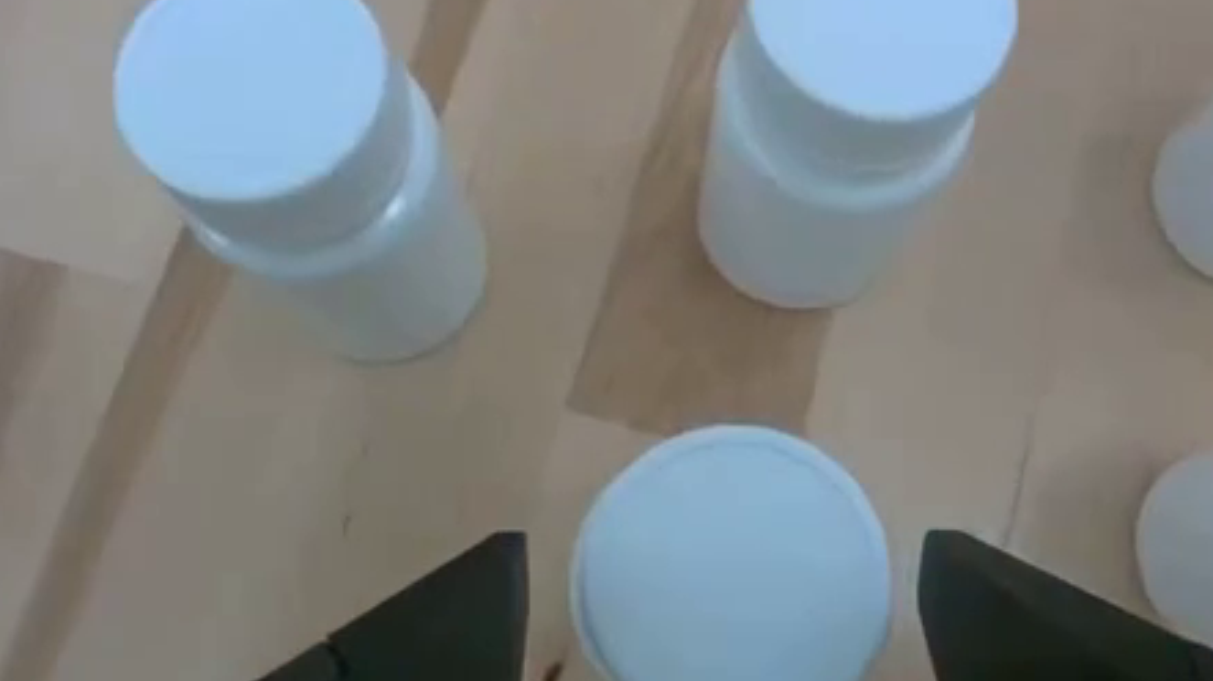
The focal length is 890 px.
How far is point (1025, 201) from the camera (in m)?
0.186
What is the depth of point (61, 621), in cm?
16.6
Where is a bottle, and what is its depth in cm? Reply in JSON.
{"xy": [275, 119], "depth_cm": 11.2}
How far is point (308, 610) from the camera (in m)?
0.167
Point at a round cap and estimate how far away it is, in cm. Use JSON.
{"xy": [734, 553], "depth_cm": 10.0}
